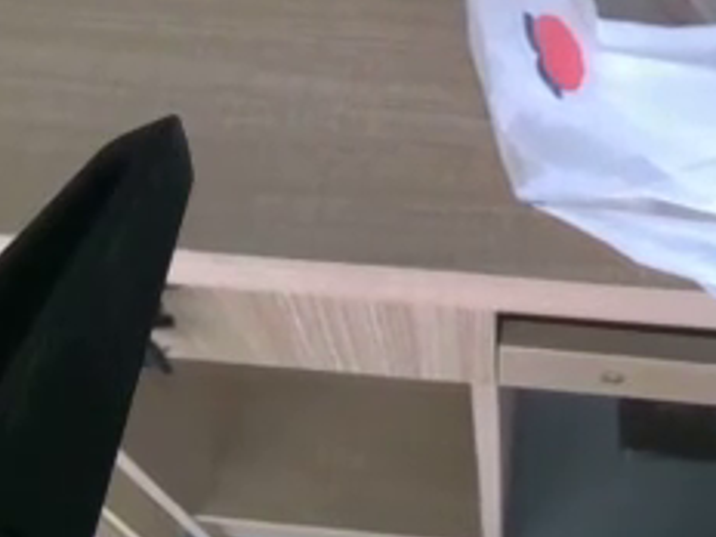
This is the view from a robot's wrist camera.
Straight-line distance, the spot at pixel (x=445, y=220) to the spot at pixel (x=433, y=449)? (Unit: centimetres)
Somewhere around 59.3cm.
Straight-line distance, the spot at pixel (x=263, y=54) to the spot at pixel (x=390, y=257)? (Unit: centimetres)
Somewhere around 11.4cm.
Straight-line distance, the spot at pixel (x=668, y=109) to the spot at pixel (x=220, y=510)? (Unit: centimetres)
Somewhere around 72.4cm.
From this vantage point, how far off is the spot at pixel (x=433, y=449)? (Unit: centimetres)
94.3cm or so.
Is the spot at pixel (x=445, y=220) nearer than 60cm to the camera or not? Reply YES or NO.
YES
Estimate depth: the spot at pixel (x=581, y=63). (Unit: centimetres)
30.0cm.
